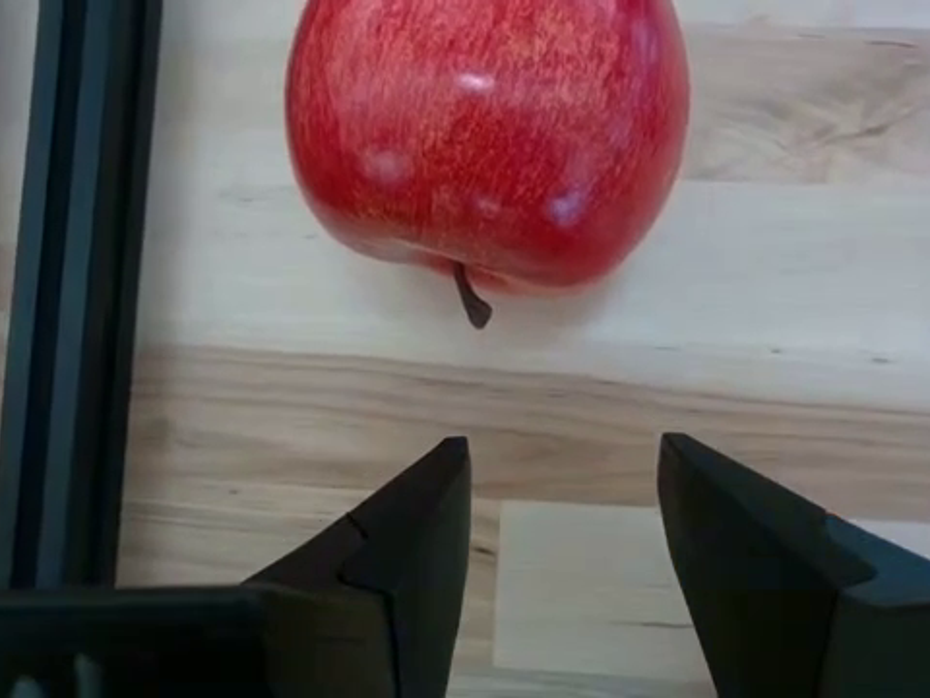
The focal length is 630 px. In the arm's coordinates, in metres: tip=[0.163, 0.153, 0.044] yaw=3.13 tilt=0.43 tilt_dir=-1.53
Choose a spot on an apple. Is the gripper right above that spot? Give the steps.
Apple: at (485, 136)
Going straight down, the gripper lands at: (549, 445)
Error right in the picture ≈ -0.013 m
Error up in the picture ≈ 0.055 m
Picture right, in the arm's axes = (cos(yaw), sin(yaw)) = (cos(3.13), sin(3.13)) = (-1.000, 0.012)
Picture up, in the arm's axes = (-sin(yaw), cos(yaw)) = (-0.012, -1.000)
Move = error right × picture right + error up × picture up = -0.013 × (-1.000, 0.012) + 0.055 × (-0.012, -1.000) = (0.012, -0.055) m
New position = tip + move = (0.163, 0.153) + (0.012, -0.055) = (0.175, 0.098) m
Distance to move = √(0.012² + (-0.055)²) = 0.056 m
Lined up (within 0.02 m)? 0.056 ≥ 0.02, so no
